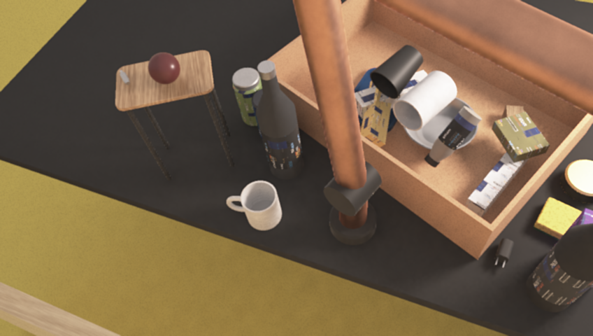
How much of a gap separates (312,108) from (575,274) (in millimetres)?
558

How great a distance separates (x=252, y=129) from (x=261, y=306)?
703 millimetres

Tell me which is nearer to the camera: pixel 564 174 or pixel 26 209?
pixel 564 174

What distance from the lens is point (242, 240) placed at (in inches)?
38.82

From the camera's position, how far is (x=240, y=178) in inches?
41.78

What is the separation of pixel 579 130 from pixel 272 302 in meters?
1.05

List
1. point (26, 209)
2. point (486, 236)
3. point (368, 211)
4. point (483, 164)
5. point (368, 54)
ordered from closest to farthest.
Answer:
point (486, 236) < point (368, 211) < point (483, 164) < point (368, 54) < point (26, 209)

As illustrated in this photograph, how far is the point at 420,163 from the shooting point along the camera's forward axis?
3.385 ft

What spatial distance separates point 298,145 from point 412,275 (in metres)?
0.34

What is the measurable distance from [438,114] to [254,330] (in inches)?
35.67

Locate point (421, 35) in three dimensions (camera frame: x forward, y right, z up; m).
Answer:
(1.201, 0.313, 0.332)

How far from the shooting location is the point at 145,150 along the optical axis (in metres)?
1.13

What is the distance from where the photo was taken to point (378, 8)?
125.3 cm

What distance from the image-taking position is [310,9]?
0.55 meters

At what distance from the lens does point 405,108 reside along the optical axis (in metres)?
1.01

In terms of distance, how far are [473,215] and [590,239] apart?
19.0 cm

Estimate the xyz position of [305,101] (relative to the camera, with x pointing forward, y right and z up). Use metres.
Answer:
(1.012, 0.018, 0.140)

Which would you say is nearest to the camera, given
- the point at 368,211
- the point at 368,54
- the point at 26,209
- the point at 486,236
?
the point at 486,236

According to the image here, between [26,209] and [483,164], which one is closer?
[483,164]

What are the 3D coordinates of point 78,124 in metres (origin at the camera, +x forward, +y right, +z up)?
(1.201, -0.546, 0.110)

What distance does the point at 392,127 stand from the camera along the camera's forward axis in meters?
1.09

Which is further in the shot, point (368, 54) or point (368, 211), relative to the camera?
point (368, 54)

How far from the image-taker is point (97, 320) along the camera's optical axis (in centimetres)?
160.7
